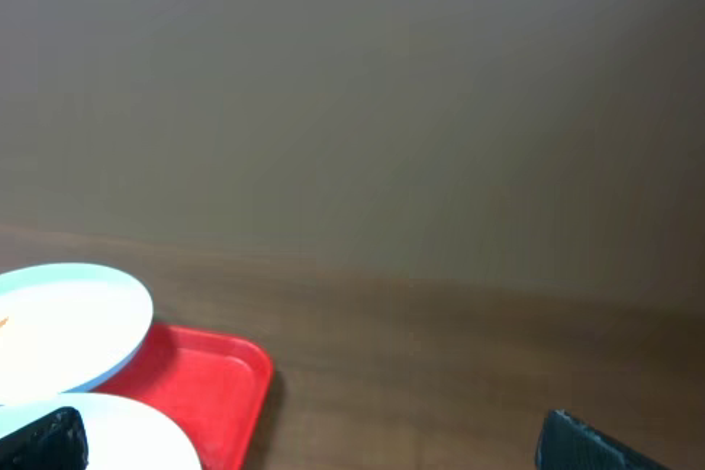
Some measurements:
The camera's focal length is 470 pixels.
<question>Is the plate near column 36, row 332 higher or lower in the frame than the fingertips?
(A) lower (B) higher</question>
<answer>B</answer>
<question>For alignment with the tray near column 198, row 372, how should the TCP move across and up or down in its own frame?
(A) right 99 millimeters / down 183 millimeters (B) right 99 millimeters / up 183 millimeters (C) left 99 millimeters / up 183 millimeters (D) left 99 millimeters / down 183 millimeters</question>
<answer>D</answer>
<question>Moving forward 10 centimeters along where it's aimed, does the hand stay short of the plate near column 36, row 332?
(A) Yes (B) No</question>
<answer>A</answer>
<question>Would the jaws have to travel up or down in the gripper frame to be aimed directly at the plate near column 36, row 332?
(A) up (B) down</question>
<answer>B</answer>
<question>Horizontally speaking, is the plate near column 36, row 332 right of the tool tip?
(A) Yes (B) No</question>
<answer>B</answer>
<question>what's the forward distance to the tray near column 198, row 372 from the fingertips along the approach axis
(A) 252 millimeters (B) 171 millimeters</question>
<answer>A</answer>
